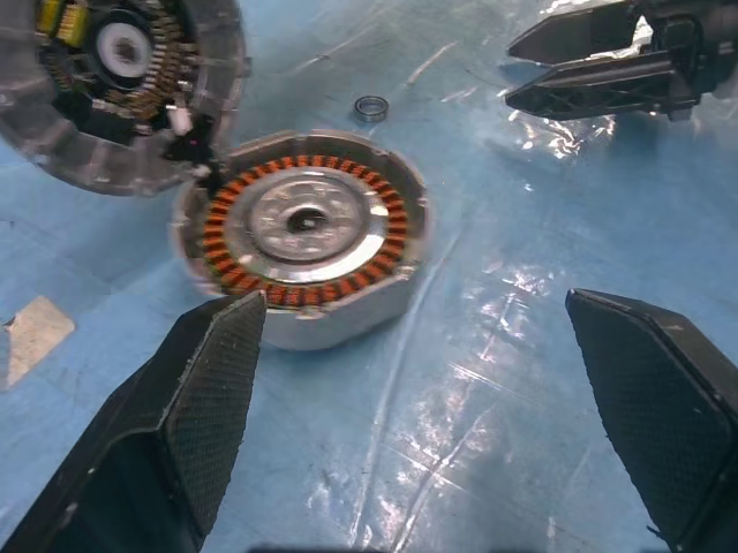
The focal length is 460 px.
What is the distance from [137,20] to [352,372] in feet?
0.418

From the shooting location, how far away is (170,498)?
64 mm

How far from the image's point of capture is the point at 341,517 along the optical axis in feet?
0.434

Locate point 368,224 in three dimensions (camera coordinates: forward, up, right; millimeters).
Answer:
(163, 20, 0)

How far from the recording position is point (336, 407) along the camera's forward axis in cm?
15.2

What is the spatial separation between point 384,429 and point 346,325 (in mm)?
36

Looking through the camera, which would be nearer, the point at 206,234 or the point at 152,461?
the point at 152,461

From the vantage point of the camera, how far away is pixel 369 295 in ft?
0.486

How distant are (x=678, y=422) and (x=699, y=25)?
0.743ft

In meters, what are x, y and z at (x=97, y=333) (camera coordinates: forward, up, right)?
(0.167, -0.020, -0.101)

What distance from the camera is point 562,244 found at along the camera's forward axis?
0.641 ft

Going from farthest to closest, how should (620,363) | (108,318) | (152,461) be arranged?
(108,318) > (620,363) > (152,461)

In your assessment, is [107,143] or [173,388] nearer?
[173,388]

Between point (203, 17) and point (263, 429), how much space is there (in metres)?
0.131

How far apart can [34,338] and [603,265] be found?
0.737 feet

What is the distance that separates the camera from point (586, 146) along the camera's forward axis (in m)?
0.234

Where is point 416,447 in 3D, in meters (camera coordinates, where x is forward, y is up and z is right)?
(0.145, -0.054, 0.015)

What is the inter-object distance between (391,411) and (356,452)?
1.7 cm

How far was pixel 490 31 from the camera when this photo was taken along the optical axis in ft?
1.008

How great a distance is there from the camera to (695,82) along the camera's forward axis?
0.706 feet

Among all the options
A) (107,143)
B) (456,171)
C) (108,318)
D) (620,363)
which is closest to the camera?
(620,363)

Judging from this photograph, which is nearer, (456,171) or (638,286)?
(638,286)

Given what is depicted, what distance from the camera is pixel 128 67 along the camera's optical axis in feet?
0.443
